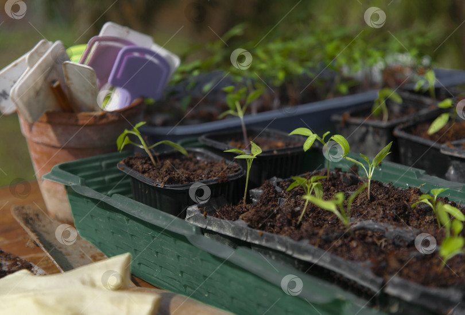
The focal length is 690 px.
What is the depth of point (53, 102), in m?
0.565
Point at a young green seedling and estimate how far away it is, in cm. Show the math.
Position in the image: (143, 144)
Edges: (118, 136), (186, 152)
Size in the image = √((186 - 118)² + (152 - 136)²) = 70 px
Physical size ≈ 5.4 cm
Distance = focal length × physical size / size in the image = 690 × 5.4 / 70 = 53.2 cm
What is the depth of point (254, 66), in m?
0.732
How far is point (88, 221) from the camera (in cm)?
51.3
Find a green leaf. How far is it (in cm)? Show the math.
Position in the image: (171, 145)
Edges: (150, 145), (188, 153)
Size in the image = √((188 - 150)² + (153 - 145)²) = 39 px
Physical size ≈ 3.0 cm
Distance = focal length × physical size / size in the image = 690 × 3.0 / 39 = 53.1 cm
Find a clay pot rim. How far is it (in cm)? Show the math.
Position in the image: (90, 115)
Edges: (18, 114), (143, 110)
Size in the image = √((143 - 18)² + (114 - 110)²) = 125 px
Physical size ≈ 10.2 cm
Distance = focal length × physical size / size in the image = 690 × 10.2 / 125 = 56.3 cm
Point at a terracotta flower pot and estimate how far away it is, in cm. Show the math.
Position in the image: (72, 145)
Edges: (36, 177), (139, 101)
Size in the image = √((139 - 36)² + (177 - 101)²) = 128 px
Physical size ≈ 10.7 cm
Distance = focal length × physical size / size in the image = 690 × 10.7 / 128 = 57.7 cm
